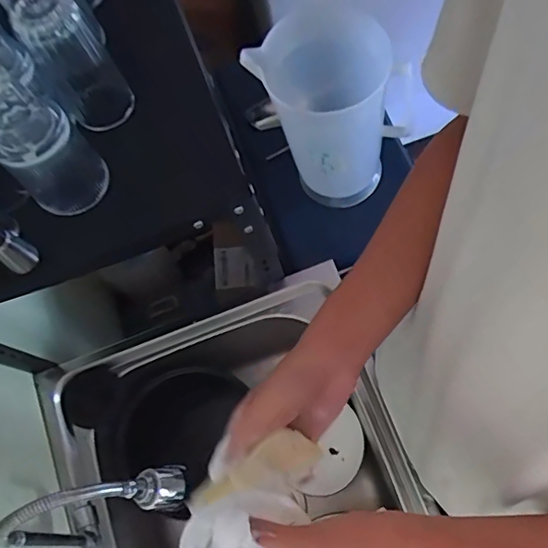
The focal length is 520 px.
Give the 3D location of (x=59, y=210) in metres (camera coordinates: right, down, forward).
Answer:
(-0.229, -0.063, 0.624)

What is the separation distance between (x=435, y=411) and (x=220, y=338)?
0.47 m

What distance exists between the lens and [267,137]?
0.93 meters

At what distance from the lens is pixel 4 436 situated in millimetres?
701

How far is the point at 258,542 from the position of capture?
1.045 feet

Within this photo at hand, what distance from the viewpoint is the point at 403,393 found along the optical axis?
487 millimetres

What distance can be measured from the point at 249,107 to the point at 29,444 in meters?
0.62

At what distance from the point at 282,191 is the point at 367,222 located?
0.15m

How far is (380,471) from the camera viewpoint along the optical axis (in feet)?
2.87

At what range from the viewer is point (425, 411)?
0.44 meters

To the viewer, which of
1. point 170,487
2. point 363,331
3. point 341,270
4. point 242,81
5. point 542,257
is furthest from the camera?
point 242,81

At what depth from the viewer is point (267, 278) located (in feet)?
3.92

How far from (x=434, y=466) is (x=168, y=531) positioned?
47.2 centimetres

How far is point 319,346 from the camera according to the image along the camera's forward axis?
419 mm

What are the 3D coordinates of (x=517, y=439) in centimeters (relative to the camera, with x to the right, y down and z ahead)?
(17.0, 11.5, 33.1)

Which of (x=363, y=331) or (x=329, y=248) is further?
(x=329, y=248)

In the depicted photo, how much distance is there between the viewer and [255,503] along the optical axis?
35.1cm

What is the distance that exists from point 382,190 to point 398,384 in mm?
433

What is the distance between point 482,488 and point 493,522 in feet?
0.20

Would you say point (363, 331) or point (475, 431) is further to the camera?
point (363, 331)

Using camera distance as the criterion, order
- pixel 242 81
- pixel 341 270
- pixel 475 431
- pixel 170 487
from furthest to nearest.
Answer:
1. pixel 242 81
2. pixel 341 270
3. pixel 170 487
4. pixel 475 431

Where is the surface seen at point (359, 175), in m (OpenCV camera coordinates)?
(0.136, -0.147, 0.822)

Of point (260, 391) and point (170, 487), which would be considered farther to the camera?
point (170, 487)
